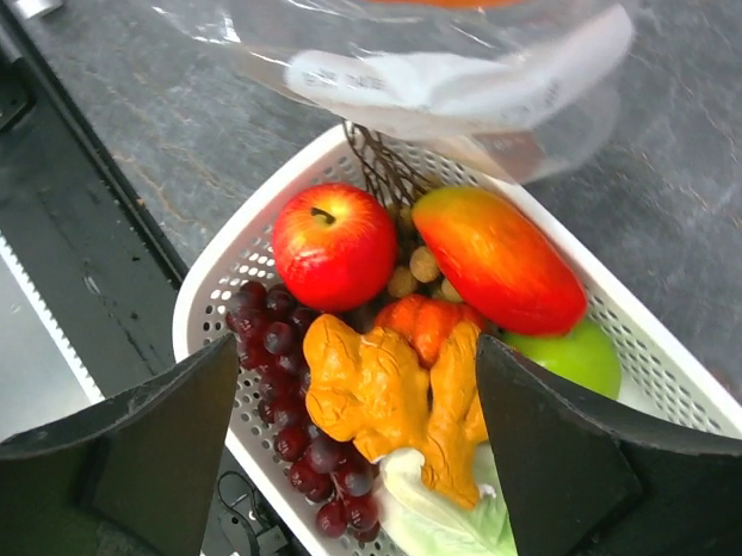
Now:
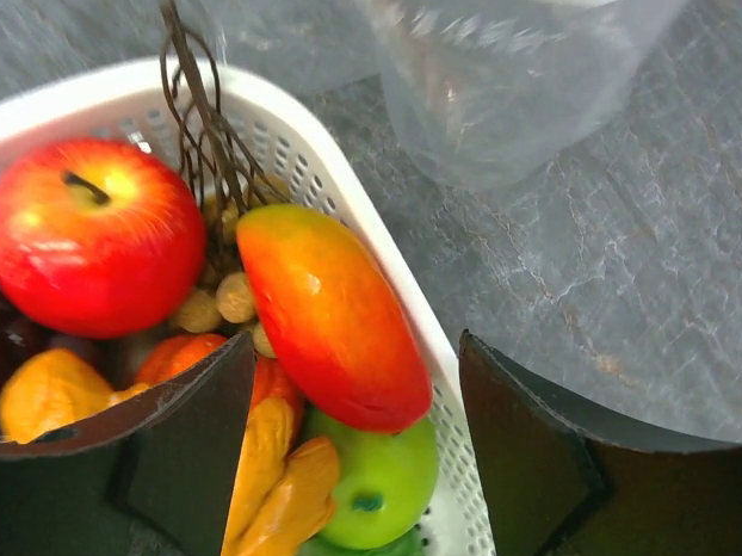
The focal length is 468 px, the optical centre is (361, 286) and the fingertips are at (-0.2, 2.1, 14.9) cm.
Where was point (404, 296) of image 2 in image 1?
[547, 229]
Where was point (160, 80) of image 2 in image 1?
[344, 135]
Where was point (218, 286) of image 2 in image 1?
[409, 260]
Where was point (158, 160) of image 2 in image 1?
[354, 187]
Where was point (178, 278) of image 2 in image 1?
[385, 257]
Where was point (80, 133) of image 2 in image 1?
[305, 186]
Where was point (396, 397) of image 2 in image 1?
[554, 300]
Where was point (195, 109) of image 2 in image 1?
[367, 146]
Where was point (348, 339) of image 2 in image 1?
[505, 264]
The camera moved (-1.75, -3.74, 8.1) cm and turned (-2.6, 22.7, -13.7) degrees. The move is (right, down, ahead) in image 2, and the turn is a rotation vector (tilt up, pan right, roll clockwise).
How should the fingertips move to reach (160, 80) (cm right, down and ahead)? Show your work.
Match in image 1: (344, 135)
Lens distortion: small, but the point shifts too little to triangulate reliably
Depth by eye ≈ 18.2 cm
Right of the camera = (x - centre x) × depth / focal length = (160 - 361) × 18.2 / 468 = -7.8 cm
Down from the camera = (y - centre y) × depth / focal length = (80 - 286) × 18.2 / 468 = -8.0 cm
Offset = (right, down, depth) - fingertips = (-7.8, -8.0, 18.2) - (-0.2, 2.1, 14.9) = (-7.6, -10.1, 3.3) cm
Would closing now pinch that exact spot? no
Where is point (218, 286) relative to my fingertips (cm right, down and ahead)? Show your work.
Match in image 1: (409, 260)
Lens distortion: small
Corrected for the turn = (409, 260) rotated by (2.6, -22.7, 13.7) degrees = (229, 227)
Parallax in y = 227 - 286 = -59 px
Pixels from centre = 227 - 286 = -59 px
Depth = (focal length × move down - pixels from centre × move ahead) / parallax = (468 × (-3.74) - (-59) × 8.1) / (-59) = (-1750.32 - (-477.9)) / (-59) = -1272.42 / (-59) = 21.6 cm
Right of the camera = (x - centre x) × depth / focal length = (218 - 361) × 21.6 / 468 = -6.6 cm
Down from the camera = (y - centre y) × depth / focal length = (286 - 286) × 21.6 / 468 = 0.0 cm
Offset = (right, down, depth) - fingertips = (-6.6, 0.0, 21.6) - (-0.2, 2.1, 14.9) = (-6.4, -2.1, 6.7) cm
Would closing now pinch that exact spot? no
